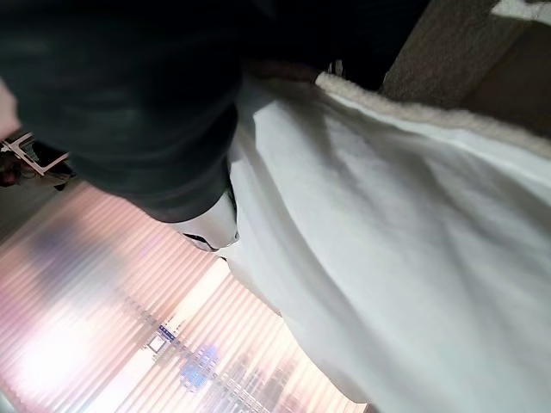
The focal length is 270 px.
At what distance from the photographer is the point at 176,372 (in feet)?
4.062

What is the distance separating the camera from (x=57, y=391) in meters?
1.150

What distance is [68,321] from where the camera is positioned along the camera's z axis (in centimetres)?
126.8

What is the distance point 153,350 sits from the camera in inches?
49.59

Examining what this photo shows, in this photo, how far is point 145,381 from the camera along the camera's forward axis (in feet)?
3.961

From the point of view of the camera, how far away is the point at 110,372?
3.947 ft

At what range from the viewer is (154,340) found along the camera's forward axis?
1.280 metres

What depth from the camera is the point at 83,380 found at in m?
1.179

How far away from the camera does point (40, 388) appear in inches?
45.18
